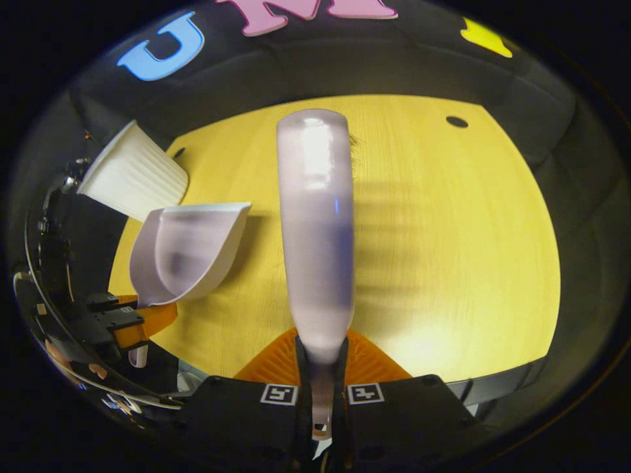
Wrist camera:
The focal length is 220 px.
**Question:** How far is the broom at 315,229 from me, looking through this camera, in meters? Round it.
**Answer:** Roughly 0.09 meters.

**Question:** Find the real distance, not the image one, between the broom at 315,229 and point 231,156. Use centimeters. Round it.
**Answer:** Roughly 42 centimeters.

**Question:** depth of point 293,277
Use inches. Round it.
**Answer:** Roughly 4 inches.

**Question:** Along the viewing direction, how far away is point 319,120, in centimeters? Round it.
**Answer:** Roughly 8 centimeters.

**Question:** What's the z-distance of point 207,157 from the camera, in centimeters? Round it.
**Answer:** Roughly 44 centimeters.

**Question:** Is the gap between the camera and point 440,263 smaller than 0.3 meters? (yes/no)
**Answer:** Yes.

